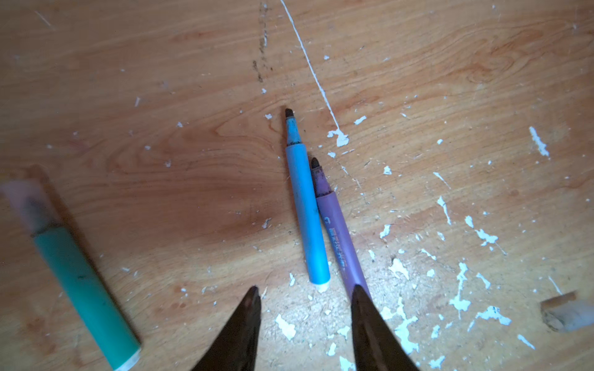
If the blue pen at (306, 205)'s image x-coordinate (increasing rightward) were mistakenly reported using the green marker pen at (60, 253)'s, would the value be too large or too small? too small
If the blue pen at (306, 205) were knocked directly away from the green marker pen at (60, 253), would it slide toward the right or left edge of the picture? right
